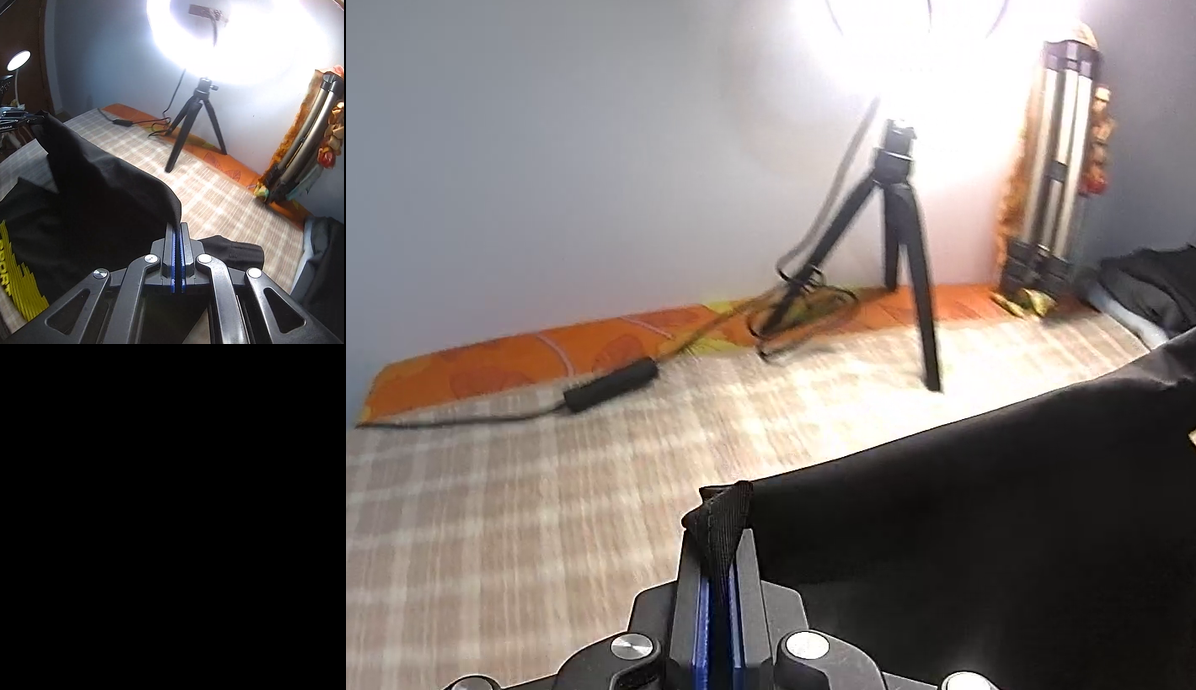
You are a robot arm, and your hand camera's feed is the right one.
From where the picture was taken, the bed seen at (526, 491) is about 0.275 m away.
From where the picture was taken, the surface at (569, 636) is about 0.204 m away.
From where the picture was taken, the surface at (565, 616) is about 0.212 m away.
From where the picture was taken, the surface at (813, 173) is about 0.438 m away.
From where the picture was taken, the surface at (443, 450) is about 0.296 m away.
From where the picture was taken, the surface at (406, 314) is about 0.377 m away.
Going straight from the bed seen at (526, 491) to the surface at (443, 450) covers 0.082 m.
